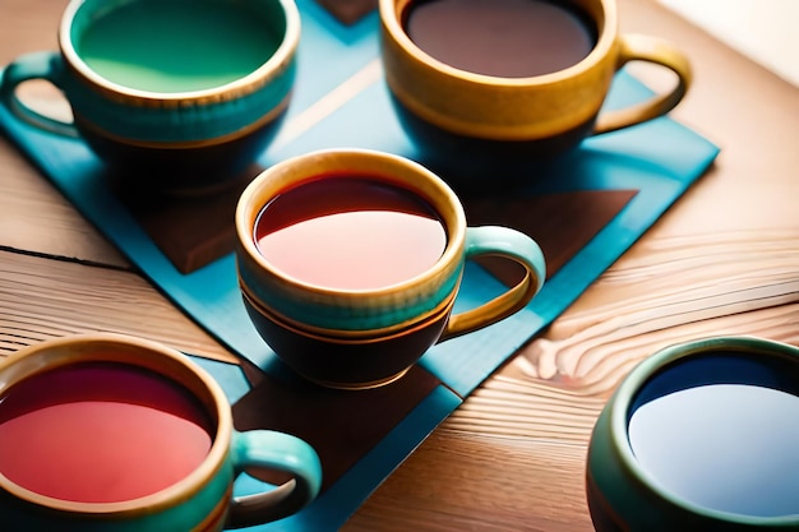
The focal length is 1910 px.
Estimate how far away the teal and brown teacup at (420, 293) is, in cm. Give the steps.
Opposite edges: (237, 268), (545, 268)
Real span ≈ 10.2 cm
Span in pixels = 545 − 237 = 308 px
Distance from the camera = focal length × real span / span in pixels = 1910 × 10.2 / 308 = 63.3 cm
